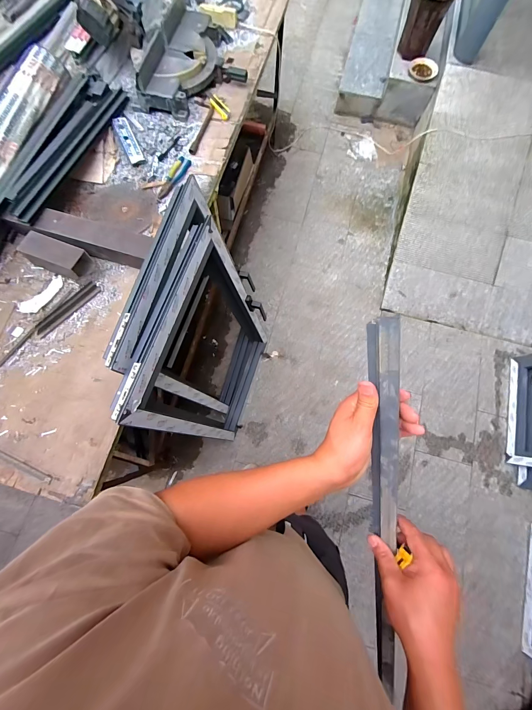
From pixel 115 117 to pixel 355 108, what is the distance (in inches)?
67.10

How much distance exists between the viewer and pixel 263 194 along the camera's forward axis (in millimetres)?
1837

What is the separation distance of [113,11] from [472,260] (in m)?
1.958

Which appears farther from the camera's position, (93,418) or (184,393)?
(184,393)

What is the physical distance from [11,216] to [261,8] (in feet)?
4.606

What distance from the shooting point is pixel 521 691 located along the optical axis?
1.247 meters

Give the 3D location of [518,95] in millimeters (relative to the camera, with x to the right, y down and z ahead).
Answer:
(1494, -1534, 1718)

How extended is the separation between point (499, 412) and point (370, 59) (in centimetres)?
246.5

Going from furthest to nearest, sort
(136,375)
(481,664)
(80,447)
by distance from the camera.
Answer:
(481,664), (80,447), (136,375)

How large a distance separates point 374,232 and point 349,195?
0.302 meters

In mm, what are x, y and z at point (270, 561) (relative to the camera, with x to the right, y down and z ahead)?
(5, 260, 365)

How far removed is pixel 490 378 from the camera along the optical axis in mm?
1567

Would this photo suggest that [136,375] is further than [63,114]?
No

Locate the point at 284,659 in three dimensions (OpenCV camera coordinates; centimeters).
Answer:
(1.5, 24.2, 23.1)

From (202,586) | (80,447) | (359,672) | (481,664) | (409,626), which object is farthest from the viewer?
(481,664)

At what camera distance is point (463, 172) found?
5.489 ft

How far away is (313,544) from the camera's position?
0.682 metres

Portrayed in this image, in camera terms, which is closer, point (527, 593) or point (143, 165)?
point (143, 165)

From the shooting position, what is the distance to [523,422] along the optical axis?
148.3 cm

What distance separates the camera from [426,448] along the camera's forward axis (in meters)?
1.479

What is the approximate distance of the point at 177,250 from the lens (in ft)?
2.654

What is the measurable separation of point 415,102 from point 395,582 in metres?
2.631

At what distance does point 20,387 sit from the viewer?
0.861 metres
